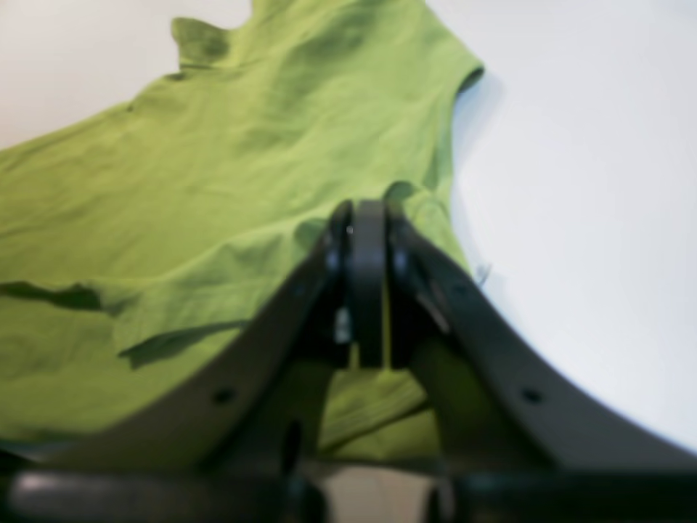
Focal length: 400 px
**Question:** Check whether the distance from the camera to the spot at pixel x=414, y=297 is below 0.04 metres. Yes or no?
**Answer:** no

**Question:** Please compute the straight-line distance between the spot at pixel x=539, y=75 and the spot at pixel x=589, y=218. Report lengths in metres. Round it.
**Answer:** 0.09 metres

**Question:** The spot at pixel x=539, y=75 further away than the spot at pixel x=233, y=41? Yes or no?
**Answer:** no

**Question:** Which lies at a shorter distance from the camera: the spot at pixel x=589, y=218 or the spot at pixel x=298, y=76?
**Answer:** the spot at pixel x=589, y=218

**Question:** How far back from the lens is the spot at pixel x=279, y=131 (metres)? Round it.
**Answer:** 0.26 metres

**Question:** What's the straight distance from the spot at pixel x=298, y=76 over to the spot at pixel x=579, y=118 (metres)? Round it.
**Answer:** 0.17 metres

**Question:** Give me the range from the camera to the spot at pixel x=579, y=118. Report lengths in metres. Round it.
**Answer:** 0.19 metres

